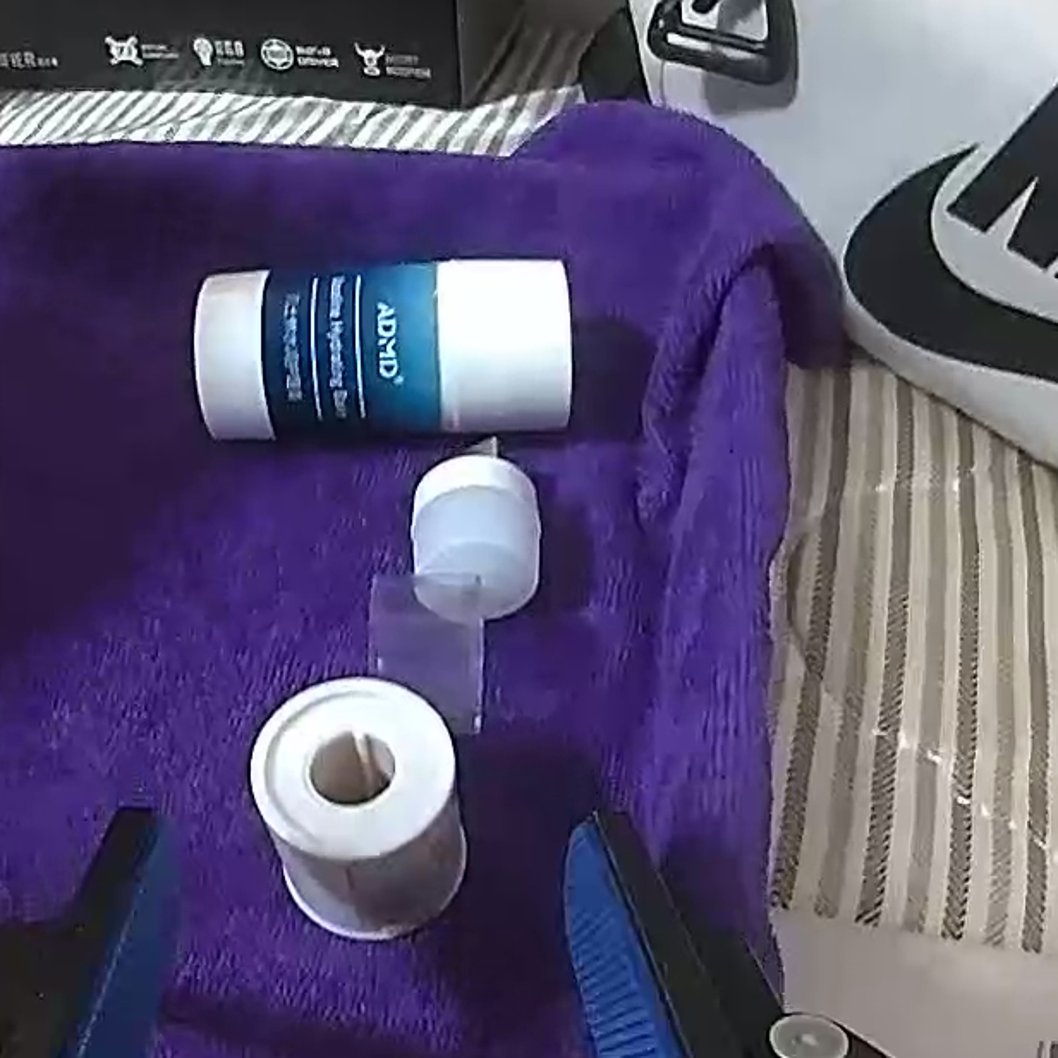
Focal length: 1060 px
Which half of the frame is the better place to drop a tool that must not touch the white tape roll at pixel (354, 784), left or right? right
Would the blue-and-white bottle at pixel (380, 354) have a smaller row number than the white tape roll at pixel (354, 784) in an image array where row 0 is the top? yes
In standard image coordinates, where y grows downward, which of the blue-and-white bottle at pixel (380, 354) or the white USB adapter at pixel (478, 517) has the smaller y value? the blue-and-white bottle
